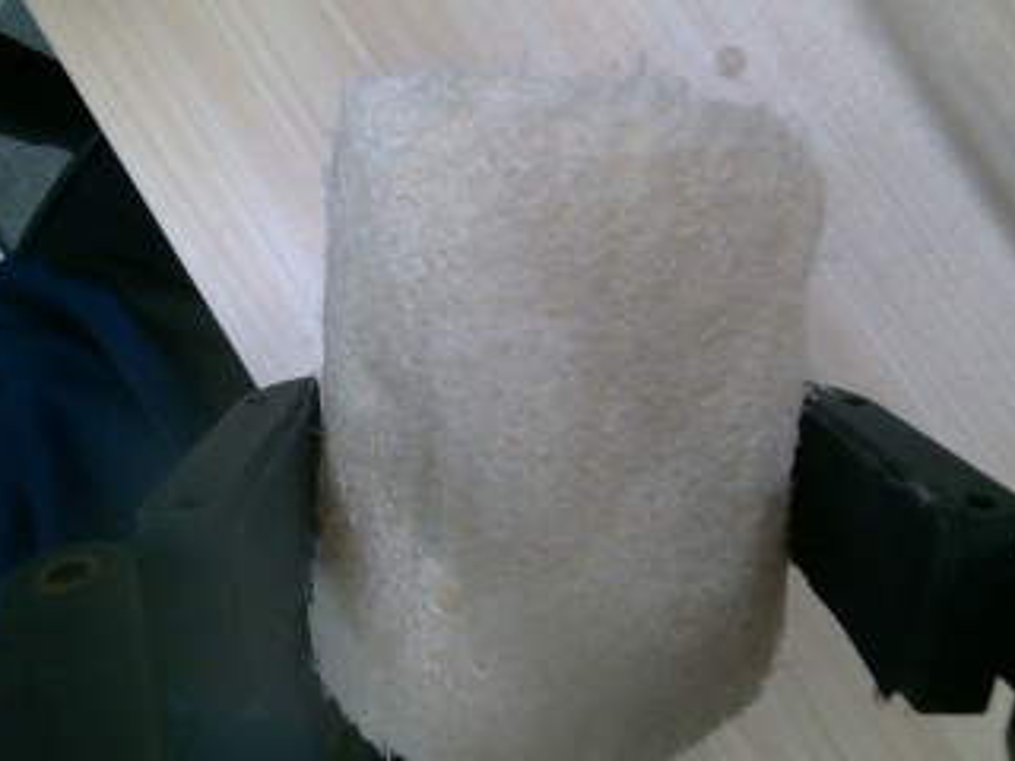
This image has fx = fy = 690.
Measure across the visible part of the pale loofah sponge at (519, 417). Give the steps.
True size: about 5.5 cm
Opposite edges: (324, 408), (793, 430)
Size in pixels = sqrt((793 - 324)^2 + (430 - 408)^2) = 470 px
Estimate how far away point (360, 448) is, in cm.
8.0
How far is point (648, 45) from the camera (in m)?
0.151
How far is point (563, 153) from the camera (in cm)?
6.4
